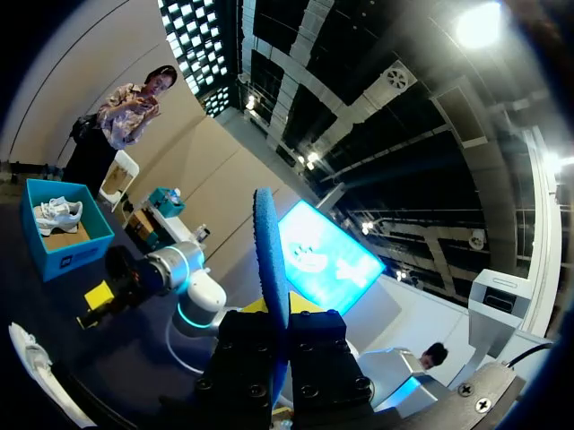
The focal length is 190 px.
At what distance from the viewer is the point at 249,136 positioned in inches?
301.16

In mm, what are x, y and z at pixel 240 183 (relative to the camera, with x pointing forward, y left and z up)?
(2230, 539, 440)

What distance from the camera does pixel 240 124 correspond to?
754.7 centimetres

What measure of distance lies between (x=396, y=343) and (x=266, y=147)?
313.65 inches

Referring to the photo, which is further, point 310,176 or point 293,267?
point 310,176

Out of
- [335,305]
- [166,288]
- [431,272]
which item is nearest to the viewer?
[166,288]

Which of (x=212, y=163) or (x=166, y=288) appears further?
(x=212, y=163)

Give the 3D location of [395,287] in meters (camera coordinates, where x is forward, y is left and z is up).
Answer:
(2.253, -1.560, -0.963)

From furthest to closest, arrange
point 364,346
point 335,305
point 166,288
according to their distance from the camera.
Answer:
point 364,346
point 335,305
point 166,288

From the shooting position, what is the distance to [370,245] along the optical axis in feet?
26.994

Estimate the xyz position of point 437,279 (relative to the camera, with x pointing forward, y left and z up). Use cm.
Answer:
(616.7, -681.2, -271.5)

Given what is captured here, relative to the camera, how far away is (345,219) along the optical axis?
26.987 feet

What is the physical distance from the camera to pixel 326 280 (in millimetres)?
1505

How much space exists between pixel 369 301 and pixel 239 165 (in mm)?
2431

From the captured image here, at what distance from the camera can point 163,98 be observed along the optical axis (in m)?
1.631

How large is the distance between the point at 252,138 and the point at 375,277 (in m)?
7.785

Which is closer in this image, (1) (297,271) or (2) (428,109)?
(1) (297,271)

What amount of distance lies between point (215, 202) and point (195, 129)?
46.58 inches

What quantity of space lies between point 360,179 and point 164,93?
6.168m

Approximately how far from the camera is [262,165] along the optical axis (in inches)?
89.56

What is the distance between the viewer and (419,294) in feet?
6.862

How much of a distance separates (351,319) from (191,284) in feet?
7.697

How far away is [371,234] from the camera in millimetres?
7846
